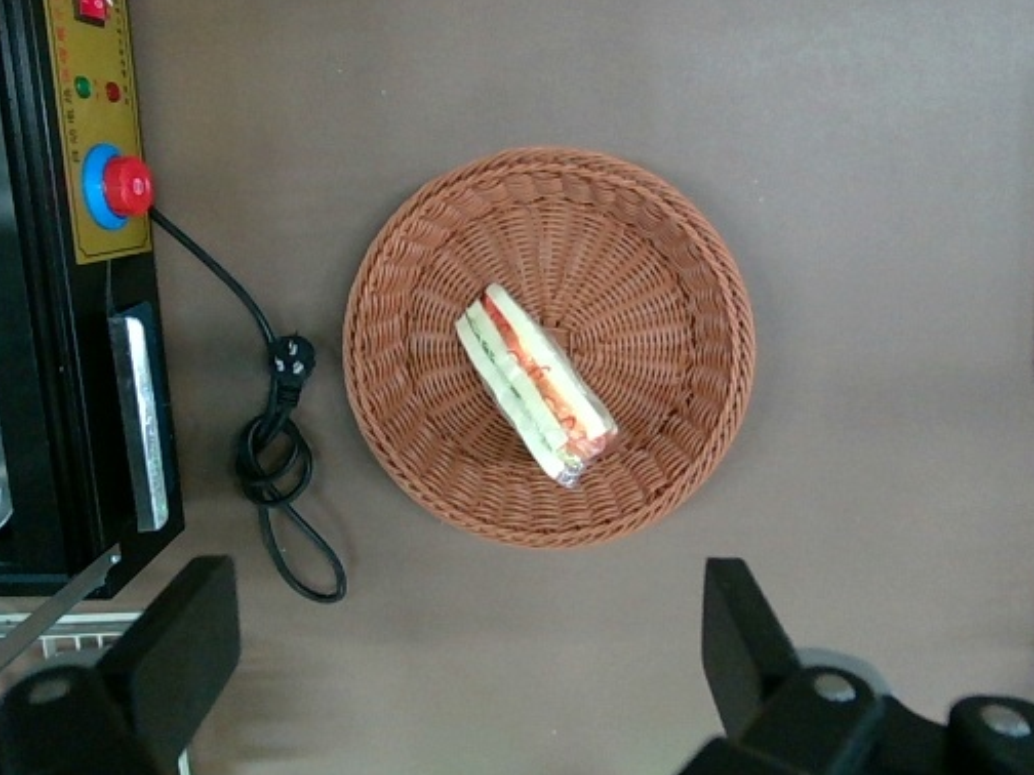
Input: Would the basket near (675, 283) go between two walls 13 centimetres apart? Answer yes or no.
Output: no
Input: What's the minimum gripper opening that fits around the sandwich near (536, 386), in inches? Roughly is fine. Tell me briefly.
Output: The width across the sandwich near (536, 386) works out to 2 inches.
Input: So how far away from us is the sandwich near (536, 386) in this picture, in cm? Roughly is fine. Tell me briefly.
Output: Looking through the camera, the sandwich near (536, 386) is about 53 centimetres away.
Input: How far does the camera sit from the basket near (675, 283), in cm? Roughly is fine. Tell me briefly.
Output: From where the picture was taken, the basket near (675, 283) is about 59 centimetres away.
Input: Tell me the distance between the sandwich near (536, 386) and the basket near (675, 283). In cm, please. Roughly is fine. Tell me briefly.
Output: Straight-line distance, the sandwich near (536, 386) to the basket near (675, 283): 14 centimetres.
